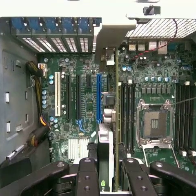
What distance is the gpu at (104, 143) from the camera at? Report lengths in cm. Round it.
12 centimeters
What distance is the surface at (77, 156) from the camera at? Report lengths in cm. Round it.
33 centimeters
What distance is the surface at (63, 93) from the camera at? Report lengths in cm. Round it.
32 centimeters
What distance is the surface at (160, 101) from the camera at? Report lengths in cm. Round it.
33 centimeters
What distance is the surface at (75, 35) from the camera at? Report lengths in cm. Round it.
22 centimeters
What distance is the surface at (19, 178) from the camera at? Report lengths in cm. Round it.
20 centimeters
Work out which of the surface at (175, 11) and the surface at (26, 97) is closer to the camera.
the surface at (175, 11)
